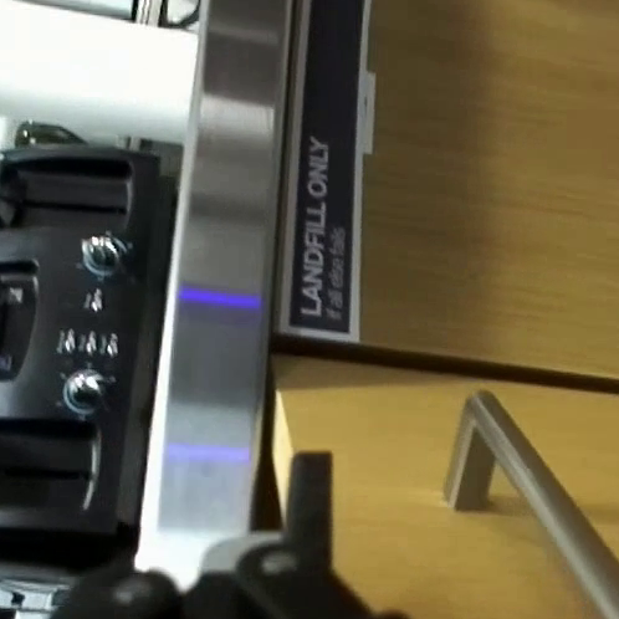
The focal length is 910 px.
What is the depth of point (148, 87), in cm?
72.2
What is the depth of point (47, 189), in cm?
60.0
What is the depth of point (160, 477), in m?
0.314
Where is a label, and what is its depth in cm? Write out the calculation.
Location: (330, 155)
Edges: (295, 157), (362, 161)
Size in pixels = sqrt((362 - 295)^2 + (161 - 157)^2) = 67 px
Real size: about 3.0 cm
Distance = focal length * real size / size in pixels = 910 * 3.0 / 67 = 40.7 cm
